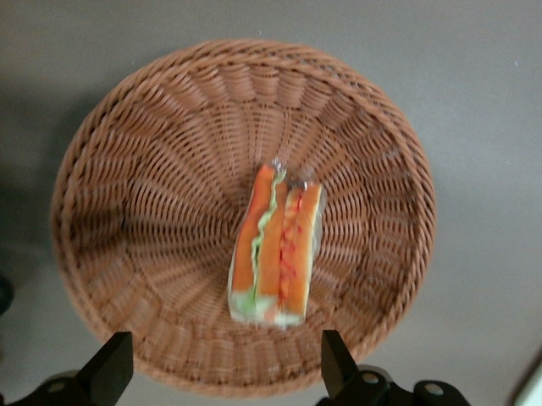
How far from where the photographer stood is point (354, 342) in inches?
11.40

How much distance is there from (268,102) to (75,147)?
0.462 ft

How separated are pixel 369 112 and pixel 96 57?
0.210 metres

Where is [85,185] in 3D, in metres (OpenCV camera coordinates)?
(-0.136, -0.016, 0.237)

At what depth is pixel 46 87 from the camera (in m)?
0.252

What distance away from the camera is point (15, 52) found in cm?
24.4

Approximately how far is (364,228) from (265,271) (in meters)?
0.143

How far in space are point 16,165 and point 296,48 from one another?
0.241 meters

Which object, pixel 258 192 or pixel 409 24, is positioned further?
pixel 409 24

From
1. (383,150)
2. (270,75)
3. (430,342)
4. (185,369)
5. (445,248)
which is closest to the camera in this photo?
(270,75)

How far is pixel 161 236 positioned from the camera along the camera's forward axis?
0.283 m

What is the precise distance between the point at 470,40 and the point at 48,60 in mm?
340

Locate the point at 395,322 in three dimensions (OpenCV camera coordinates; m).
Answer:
(0.104, 0.099, 0.280)

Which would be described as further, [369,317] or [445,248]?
[445,248]

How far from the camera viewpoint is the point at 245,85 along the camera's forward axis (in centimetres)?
24.1

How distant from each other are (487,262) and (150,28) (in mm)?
383

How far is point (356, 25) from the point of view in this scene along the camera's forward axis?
264 mm

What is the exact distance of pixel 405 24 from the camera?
267 mm

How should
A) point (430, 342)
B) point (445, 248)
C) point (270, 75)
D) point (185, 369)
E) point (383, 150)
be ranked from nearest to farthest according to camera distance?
1. point (270, 75)
2. point (383, 150)
3. point (185, 369)
4. point (445, 248)
5. point (430, 342)

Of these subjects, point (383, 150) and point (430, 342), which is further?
point (430, 342)

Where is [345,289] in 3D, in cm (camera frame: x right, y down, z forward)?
(6.8, 7.9, 31.3)

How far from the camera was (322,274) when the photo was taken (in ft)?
1.008

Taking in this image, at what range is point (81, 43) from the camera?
0.247 meters
